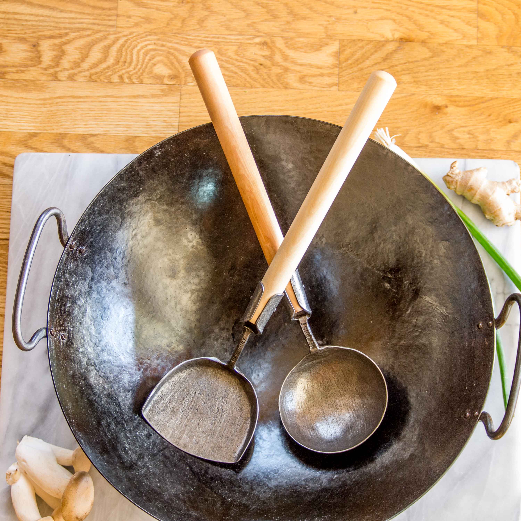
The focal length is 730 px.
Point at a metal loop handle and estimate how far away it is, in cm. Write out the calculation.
Position in the image: (26, 276)
Opposite edges: (17, 345), (50, 208)
Size in pixels = sqrt((50 - 17)**2 + (345 - 208)**2) = 141 px
True size ~ 11.7 cm
Depth = focal length * true size / size in pixels = 730 * 11.7 / 141 = 60.6 cm
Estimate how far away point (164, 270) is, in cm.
69.5
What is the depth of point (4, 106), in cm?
79.3
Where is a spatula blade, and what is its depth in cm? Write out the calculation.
Position in the image: (204, 410)
Opposite edges: (154, 388), (254, 431)
Size in pixels = sqrt((254 - 154)**2 + (431 - 388)**2) = 109 px
True size ~ 10.0 cm
Depth = focal length * true size / size in pixels = 730 * 10.0 / 109 = 67.0 cm
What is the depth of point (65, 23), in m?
0.804
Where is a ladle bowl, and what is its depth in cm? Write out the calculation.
Position in the image: (333, 399)
Opposite edges: (290, 435), (375, 363)
Size in pixels = sqrt((375 - 290)**2 + (435 - 363)**2) = 111 px
True size ~ 10.4 cm
Depth = focal length * true size / size in pixels = 730 * 10.4 / 111 = 68.4 cm
